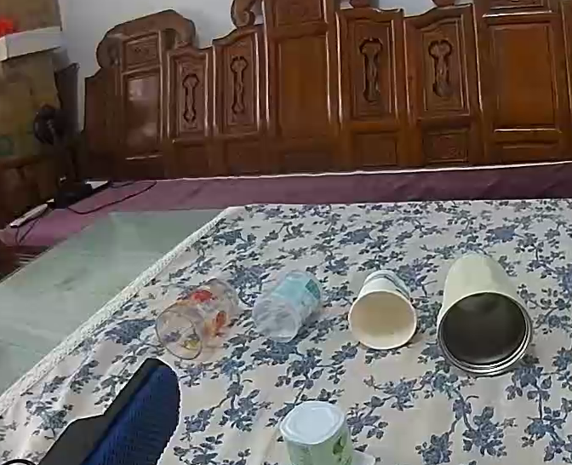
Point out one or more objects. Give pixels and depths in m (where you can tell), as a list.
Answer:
- small green cup [318,447]: 0.361 m
- white paper cup [382,311]: 0.544 m
- painted glass [195,319]
- clear plastic cup [288,302]
- cream metal tumbler [482,315]: 0.486 m

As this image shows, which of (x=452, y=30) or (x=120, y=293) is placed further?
(x=452, y=30)

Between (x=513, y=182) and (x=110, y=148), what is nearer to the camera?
(x=513, y=182)

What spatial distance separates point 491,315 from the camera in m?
0.486

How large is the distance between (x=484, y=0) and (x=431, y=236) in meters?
0.984

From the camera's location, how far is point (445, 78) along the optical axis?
148.2cm

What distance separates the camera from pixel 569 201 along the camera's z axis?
0.810m

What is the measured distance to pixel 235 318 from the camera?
0.669 meters

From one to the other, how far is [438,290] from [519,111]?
989mm

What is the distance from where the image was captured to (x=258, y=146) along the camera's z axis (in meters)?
1.798

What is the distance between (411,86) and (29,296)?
121.5 cm

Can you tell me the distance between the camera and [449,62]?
1468 mm

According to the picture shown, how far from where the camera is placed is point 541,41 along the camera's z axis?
132.5cm

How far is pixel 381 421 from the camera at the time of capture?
44.8 centimetres

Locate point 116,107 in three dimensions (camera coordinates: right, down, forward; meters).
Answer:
(-0.734, -0.512, 2.101)

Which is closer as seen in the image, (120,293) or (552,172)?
(120,293)

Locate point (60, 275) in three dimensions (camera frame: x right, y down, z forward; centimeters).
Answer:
(-43.7, 8.2, 94.3)

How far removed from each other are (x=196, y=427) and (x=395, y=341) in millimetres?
229
